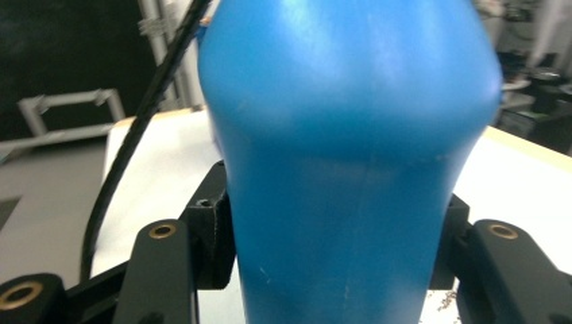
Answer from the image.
How much distance separates the camera from the spot at (203, 209), in centimeters?
Roughly 7.6cm

I need to know if the spot at (412, 104) is closer than 9cm to the camera. Return a boolean.
True

If I'm looking through this camera, how far away is the spot at (474, 236), in centimeters?
Roughly 6.8cm

does the spot at (373, 297) sit further than 8.8cm away from the lens
Return a boolean.
False

So how far away from us is the spot at (204, 143) in this picture, in centimeters?
Roughly 41.8cm

The spot at (483, 294) closer than 3cm to the lens? Return a boolean.
False

What's the range from the camera to the spot at (497, 150), in centimeters?
Roughly 38.8cm

